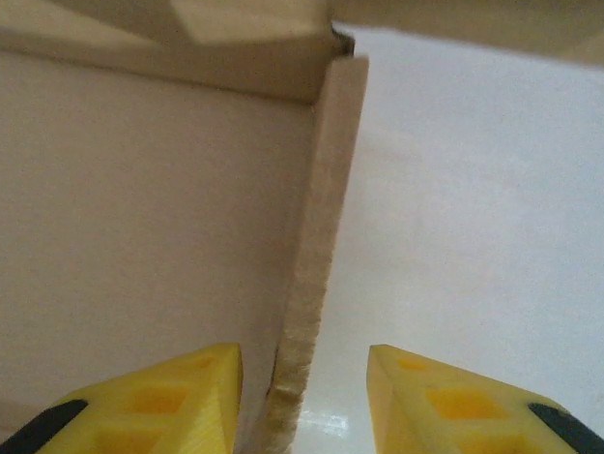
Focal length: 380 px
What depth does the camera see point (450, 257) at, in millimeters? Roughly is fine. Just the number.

132

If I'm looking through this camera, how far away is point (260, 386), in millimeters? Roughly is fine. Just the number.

140

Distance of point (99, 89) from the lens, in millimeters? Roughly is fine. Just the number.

131

